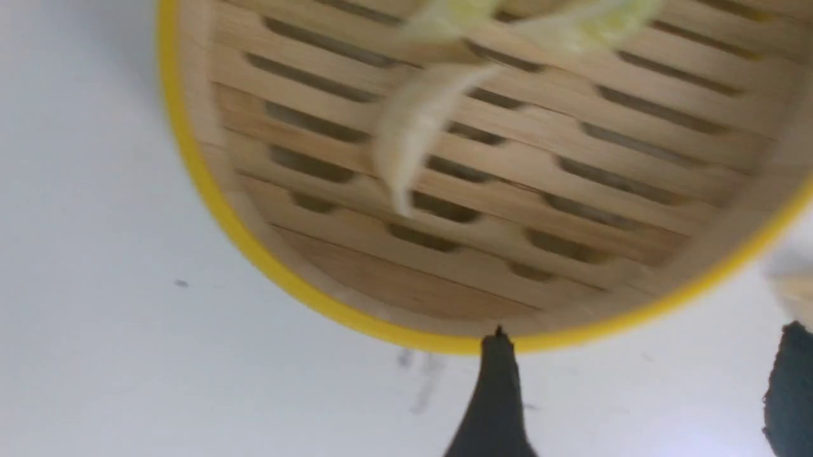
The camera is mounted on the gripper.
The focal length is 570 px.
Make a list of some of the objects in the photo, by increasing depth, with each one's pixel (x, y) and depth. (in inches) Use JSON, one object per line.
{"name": "white dumpling", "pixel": [413, 119], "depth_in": 7.6}
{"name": "round bamboo steamer basket", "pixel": [571, 201], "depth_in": 8.2}

